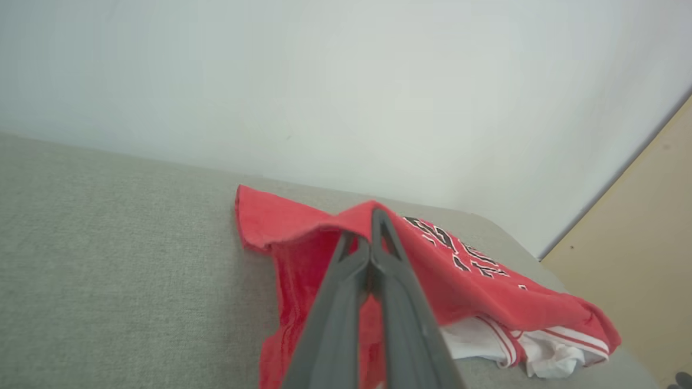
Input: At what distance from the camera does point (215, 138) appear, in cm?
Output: Point (215, 138) is at a depth of 50.7 centimeters.
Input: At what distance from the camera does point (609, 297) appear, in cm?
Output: Point (609, 297) is at a depth of 99.8 centimeters.
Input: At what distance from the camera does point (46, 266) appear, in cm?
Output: Point (46, 266) is at a depth of 17.6 centimeters.
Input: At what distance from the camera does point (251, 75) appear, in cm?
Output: Point (251, 75) is at a depth of 47.4 centimeters.
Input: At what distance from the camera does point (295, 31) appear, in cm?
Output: Point (295, 31) is at a depth of 46.2 centimeters.
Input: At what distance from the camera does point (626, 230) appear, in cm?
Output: Point (626, 230) is at a depth of 101.8 centimeters.
